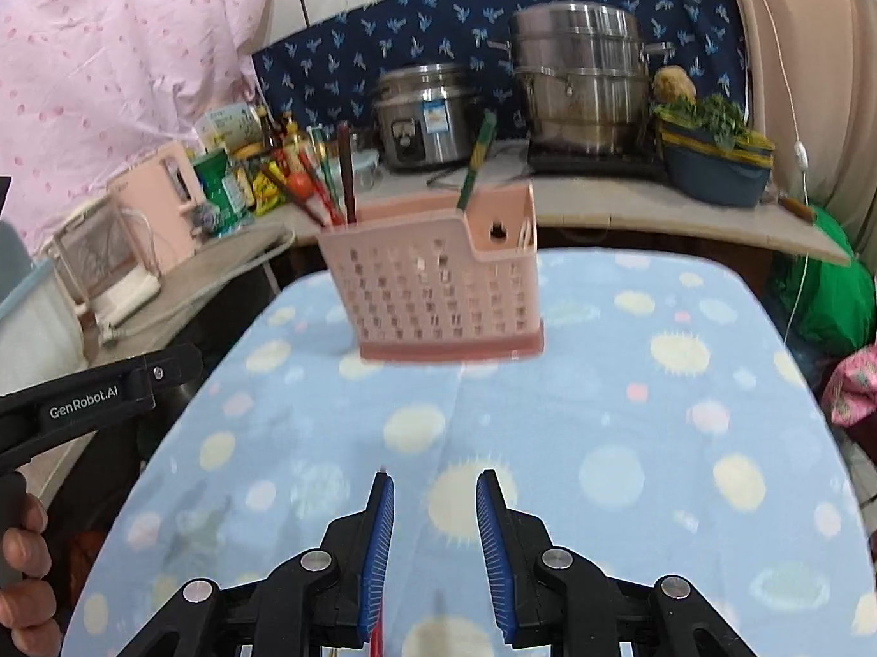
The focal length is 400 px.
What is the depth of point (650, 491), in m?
0.235
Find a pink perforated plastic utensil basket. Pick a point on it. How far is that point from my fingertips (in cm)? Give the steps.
Where the fingertips would meet: pixel (437, 497), depth ≈ 12.9 cm
Pink perforated plastic utensil basket: pixel (433, 283), depth ≈ 32.1 cm
Ahead = object depth − fingertip depth = 32.1 − 12.9 = 19.2 cm
Right of the fingertips ≈ -0.2 cm
Down from the fingertips ≈ -12.4 cm
Total distance = √(ahead² + right² + down²) = √(19.2² + (-0.2)² + (-12.4)²) = 22.9 cm
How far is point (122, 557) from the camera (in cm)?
26.8
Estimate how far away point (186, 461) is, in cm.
34.8
